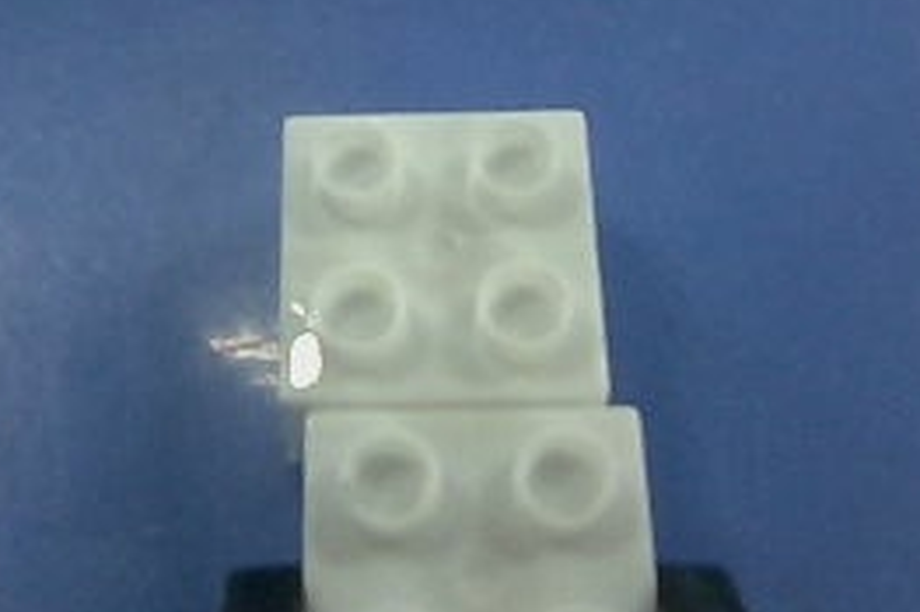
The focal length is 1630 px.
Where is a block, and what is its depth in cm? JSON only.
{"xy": [477, 540], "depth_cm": 14.7}
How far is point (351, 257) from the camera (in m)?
0.164
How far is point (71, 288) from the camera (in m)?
0.185
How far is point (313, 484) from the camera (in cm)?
15.0
